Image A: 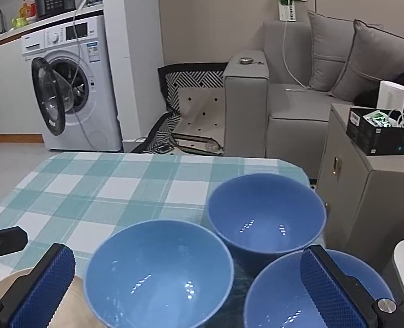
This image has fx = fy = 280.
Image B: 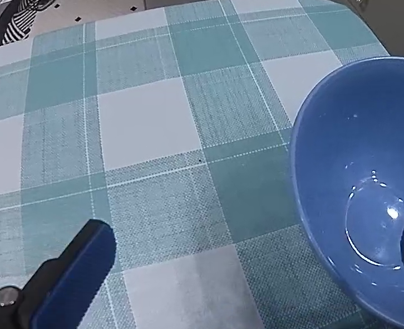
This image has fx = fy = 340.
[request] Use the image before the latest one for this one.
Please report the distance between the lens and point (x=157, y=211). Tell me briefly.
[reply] 50.4 centimetres from the camera.
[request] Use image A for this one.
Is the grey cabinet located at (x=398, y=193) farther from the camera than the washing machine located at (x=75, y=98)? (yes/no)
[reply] no
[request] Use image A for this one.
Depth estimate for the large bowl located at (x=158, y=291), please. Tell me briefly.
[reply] Roughly 33.6 centimetres.
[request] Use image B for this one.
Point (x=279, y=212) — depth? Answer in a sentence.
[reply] Its depth is about 23.2 centimetres.
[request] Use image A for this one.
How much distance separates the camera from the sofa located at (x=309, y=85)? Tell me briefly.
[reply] Approximately 156.5 centimetres.
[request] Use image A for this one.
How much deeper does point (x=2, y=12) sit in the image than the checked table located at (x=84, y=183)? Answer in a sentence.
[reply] It's 122.1 centimetres deeper.
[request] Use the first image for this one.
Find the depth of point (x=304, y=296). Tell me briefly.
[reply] Approximately 29.3 centimetres.
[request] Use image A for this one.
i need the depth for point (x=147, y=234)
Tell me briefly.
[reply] Roughly 35.1 centimetres from the viewpoint.
